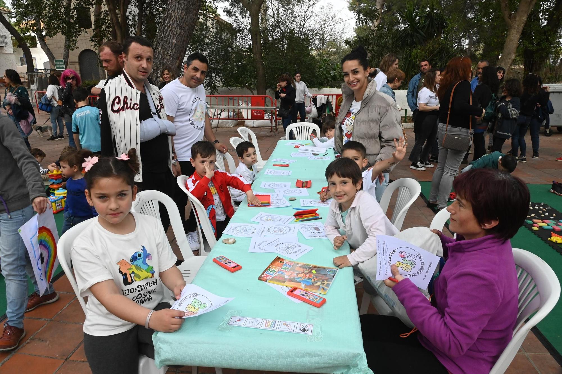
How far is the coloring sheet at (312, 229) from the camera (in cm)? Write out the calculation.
Edges: (298, 230), (324, 228)
Real span ≈ 16.3 cm
Span in pixels = √((324 − 298)² + (230 − 228)²) = 26 px
Focal length ≈ 350 px
Distance = focal length × real span / span in pixels = 350 × 16.3 / 26 = 219.4 cm
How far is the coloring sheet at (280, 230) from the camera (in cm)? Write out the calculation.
Edges: (257, 230), (297, 232)
Real span ≈ 25.4 cm
Span in pixels = √((297 − 257)² + (232 − 230)²) = 40 px
Distance = focal length × real span / span in pixels = 350 × 25.4 / 40 = 222.2 cm
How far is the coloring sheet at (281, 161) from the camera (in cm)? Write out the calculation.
Edges: (270, 159), (294, 162)
Real span ≈ 28.1 cm
Span in pixels = √((294 − 270)² + (162 − 159)²) = 24 px
Distance = focal length × real span / span in pixels = 350 × 28.1 / 24 = 409.8 cm
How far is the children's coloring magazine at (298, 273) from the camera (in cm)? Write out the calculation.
Edges: (265, 268), (332, 281)
Real span ≈ 33.4 cm
Span in pixels = √((332 − 265)² + (281 − 268)²) = 68 px
Distance = focal length × real span / span in pixels = 350 × 33.4 / 68 = 171.9 cm
